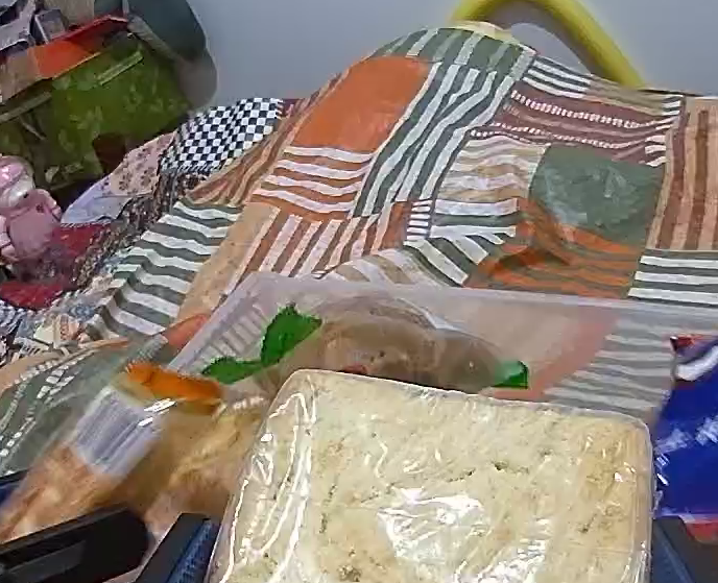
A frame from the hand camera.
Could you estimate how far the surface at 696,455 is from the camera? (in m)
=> 0.137 meters.
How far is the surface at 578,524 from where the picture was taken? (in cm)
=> 9.3 centimeters.
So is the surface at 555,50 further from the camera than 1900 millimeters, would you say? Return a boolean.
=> False
